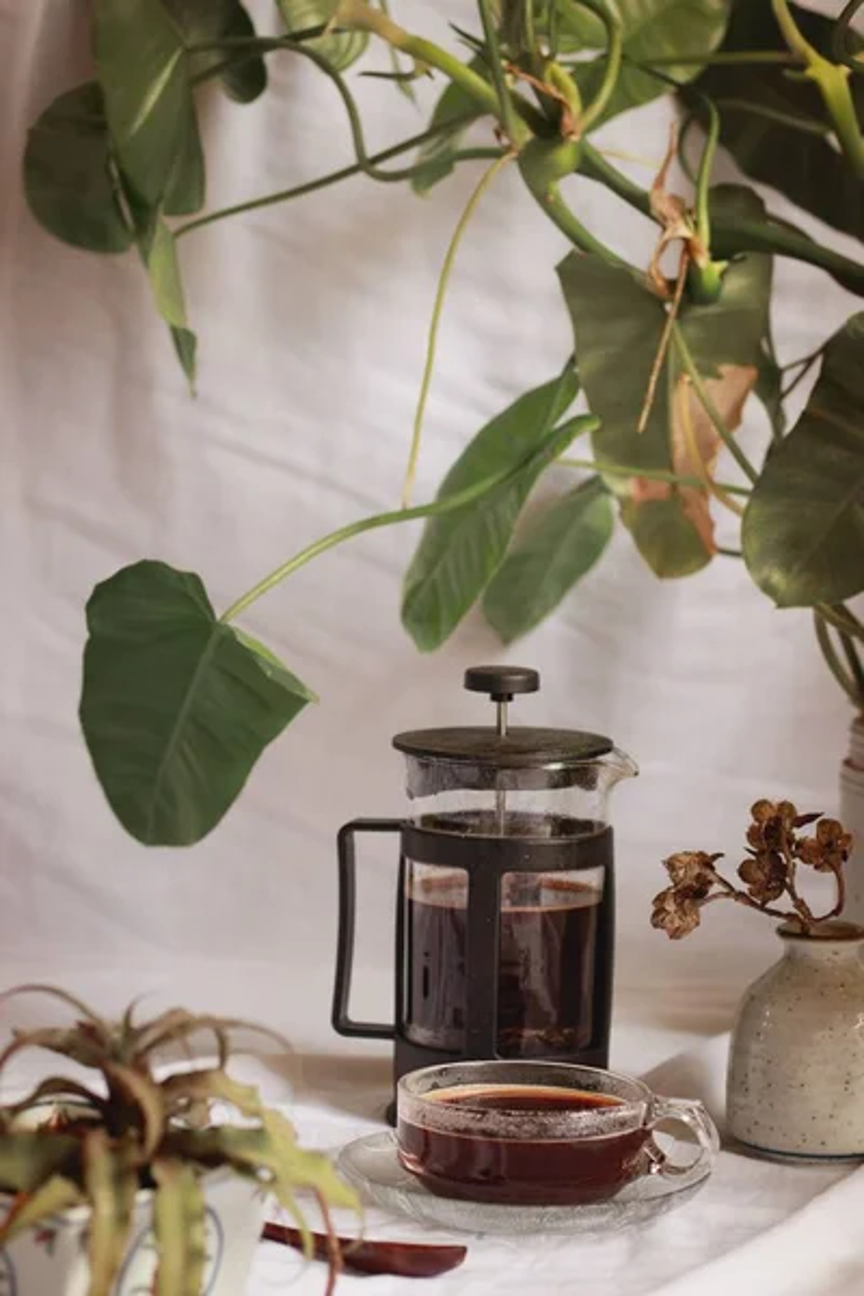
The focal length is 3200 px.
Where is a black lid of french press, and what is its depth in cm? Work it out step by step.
Location: (510, 739)
Edges: (396, 735), (610, 739)
Size in the image = √((610 − 396)² + (739 − 735)²) = 214 px
True size ≈ 9.6 cm
Depth = focal length × true size ÷ size in the image = 3200 × 9.6 ÷ 214 = 143.6 cm
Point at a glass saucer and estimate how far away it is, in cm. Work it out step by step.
Location: (493, 1217)
Edges: (342, 1173), (687, 1199)
Size in the image = √((687 − 342)² + (1199 − 1173)²) = 346 px
True size ≈ 14.0 cm
Depth = focal length × true size ÷ size in the image = 3200 × 14.0 ÷ 346 = 129.5 cm
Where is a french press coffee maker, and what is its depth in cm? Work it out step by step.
Location: (497, 891)
Edges: (476, 1055), (523, 670)
Size in the image = √((523 − 476)² + (1055 − 670)²) = 388 px
True size ≈ 17.3 cm
Depth = focal length × true size ÷ size in the image = 3200 × 17.3 ÷ 388 = 142.7 cm
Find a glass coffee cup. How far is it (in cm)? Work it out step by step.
Location: (541, 1132)
Edges: (398, 1126), (718, 1141)
Size in the image = √((718 − 398)² + (1141 − 1126)²) = 320 px
True size ≈ 12.8 cm
Depth = focal length × true size ÷ size in the image = 3200 × 12.8 ÷ 320 = 128.0 cm
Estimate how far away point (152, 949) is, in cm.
176.8
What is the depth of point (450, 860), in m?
1.422
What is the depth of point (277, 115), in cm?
171.2
